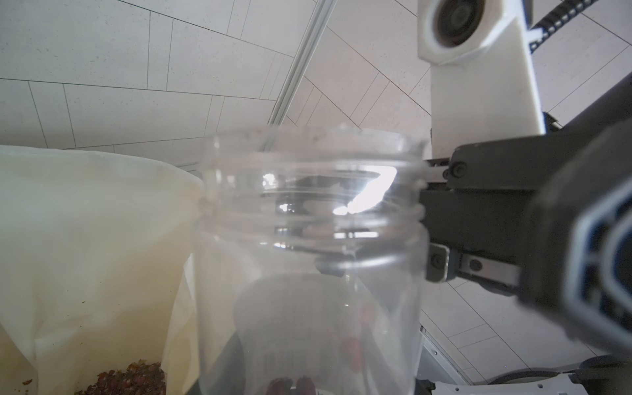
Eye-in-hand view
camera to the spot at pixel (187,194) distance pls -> 0.233 m
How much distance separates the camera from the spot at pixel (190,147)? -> 0.618 m
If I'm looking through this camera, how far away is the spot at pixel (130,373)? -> 0.314 m
